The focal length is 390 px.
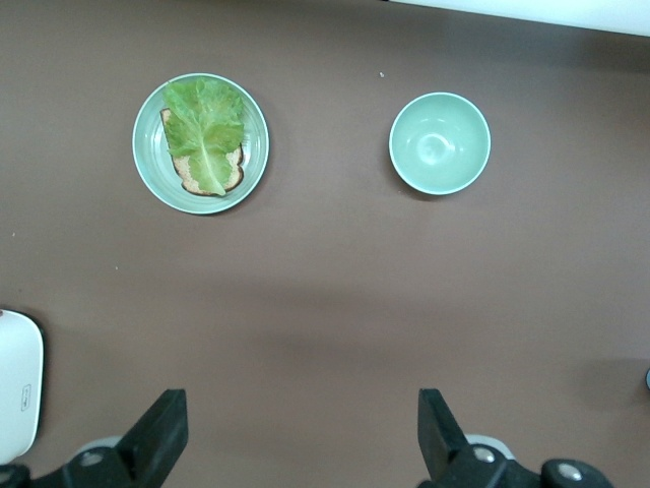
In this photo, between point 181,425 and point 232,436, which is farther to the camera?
point 232,436

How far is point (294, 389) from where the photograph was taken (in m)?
0.609

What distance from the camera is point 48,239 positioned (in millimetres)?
609

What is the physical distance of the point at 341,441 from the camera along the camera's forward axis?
612 millimetres

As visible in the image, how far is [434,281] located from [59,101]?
24.75 inches

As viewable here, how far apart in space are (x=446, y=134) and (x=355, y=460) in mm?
511

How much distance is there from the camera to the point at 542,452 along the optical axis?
0.600m

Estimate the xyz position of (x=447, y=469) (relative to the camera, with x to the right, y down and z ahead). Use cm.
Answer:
(3.1, 5.7, 10.1)

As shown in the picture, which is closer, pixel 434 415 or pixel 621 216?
pixel 434 415

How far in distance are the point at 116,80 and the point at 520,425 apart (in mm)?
806

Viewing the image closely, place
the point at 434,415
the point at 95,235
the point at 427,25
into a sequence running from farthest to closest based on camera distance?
the point at 95,235 > the point at 427,25 > the point at 434,415

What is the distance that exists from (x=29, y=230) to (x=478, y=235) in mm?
689

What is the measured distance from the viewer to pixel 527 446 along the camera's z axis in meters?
0.600

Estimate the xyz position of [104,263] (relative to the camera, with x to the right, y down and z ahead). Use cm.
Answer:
(-34.9, 2.4, 60.8)

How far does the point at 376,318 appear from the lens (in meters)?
0.596

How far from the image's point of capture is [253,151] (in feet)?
1.899

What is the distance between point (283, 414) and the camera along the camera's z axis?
612 millimetres
